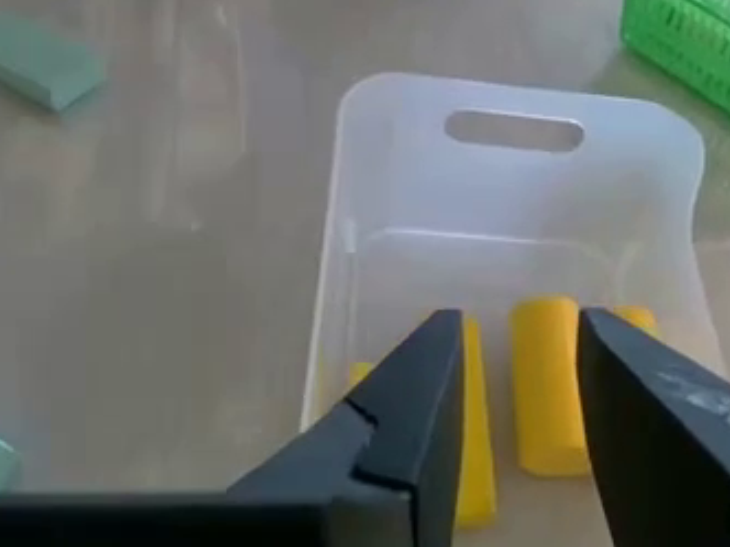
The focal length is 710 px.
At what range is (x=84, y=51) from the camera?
36.1 centimetres

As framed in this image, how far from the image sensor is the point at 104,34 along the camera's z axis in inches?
15.10

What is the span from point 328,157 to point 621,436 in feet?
0.905

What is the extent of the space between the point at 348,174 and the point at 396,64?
14.8 cm

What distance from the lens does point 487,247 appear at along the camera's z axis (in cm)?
32.0

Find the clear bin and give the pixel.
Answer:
(517, 146)

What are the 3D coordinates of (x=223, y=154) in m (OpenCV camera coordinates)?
(-0.064, -0.056, 0.343)

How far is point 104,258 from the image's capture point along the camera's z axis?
30.6 centimetres

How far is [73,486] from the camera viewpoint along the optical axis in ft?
0.838

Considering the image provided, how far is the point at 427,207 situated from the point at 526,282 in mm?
55

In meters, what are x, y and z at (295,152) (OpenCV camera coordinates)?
(-0.032, -0.058, 0.345)

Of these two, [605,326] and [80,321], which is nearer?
[605,326]

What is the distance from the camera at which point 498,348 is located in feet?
0.956

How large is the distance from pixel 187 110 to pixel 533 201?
0.566 feet

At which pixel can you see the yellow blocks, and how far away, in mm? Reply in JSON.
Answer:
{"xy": [550, 381], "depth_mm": 250}

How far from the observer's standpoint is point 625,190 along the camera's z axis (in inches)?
11.42

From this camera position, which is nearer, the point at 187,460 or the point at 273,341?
the point at 187,460

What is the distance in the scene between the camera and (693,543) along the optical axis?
66 mm

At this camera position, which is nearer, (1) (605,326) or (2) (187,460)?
(1) (605,326)
